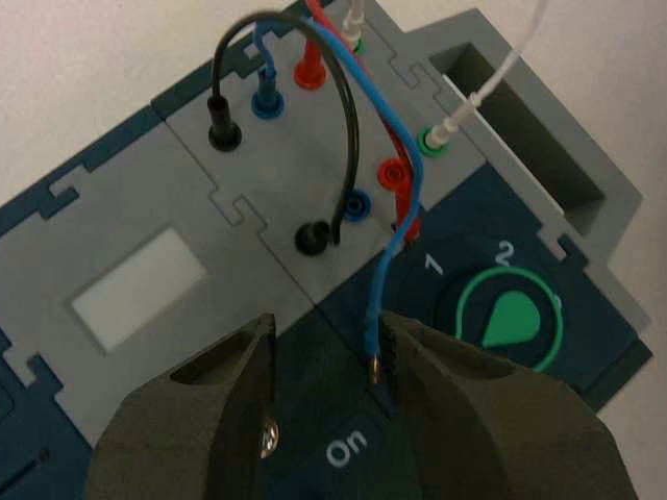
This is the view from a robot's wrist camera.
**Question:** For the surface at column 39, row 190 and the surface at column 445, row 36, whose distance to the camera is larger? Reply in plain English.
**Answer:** the surface at column 445, row 36

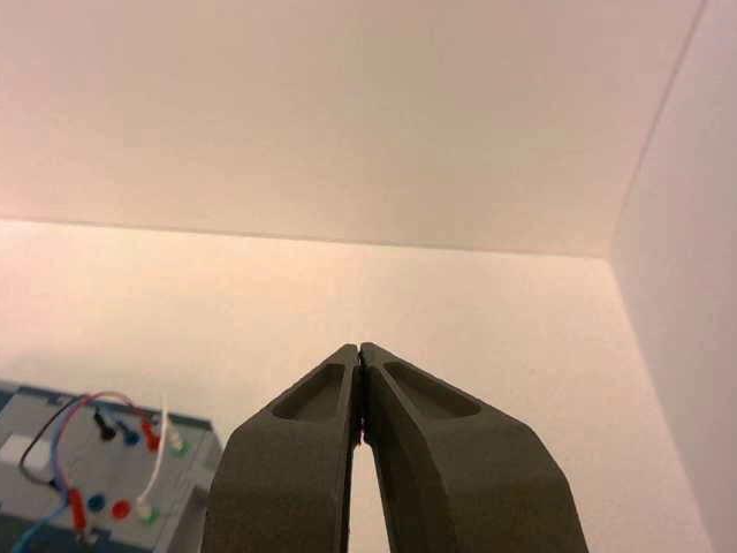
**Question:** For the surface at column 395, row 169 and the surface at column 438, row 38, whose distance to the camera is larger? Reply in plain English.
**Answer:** the surface at column 395, row 169

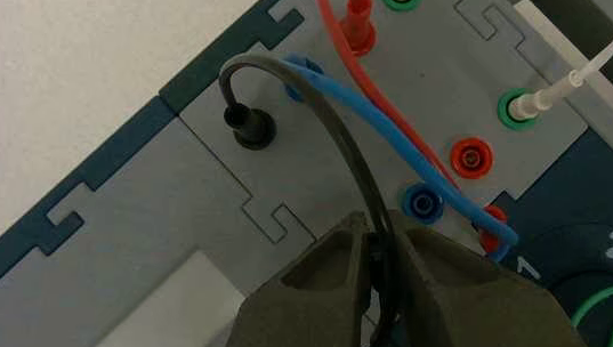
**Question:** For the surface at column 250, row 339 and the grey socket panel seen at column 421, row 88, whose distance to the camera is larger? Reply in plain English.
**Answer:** the grey socket panel seen at column 421, row 88

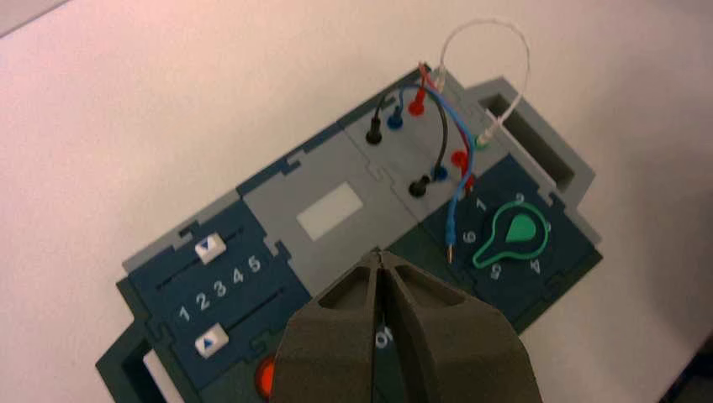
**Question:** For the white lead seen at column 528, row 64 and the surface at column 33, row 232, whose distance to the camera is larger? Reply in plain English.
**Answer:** the white lead seen at column 528, row 64

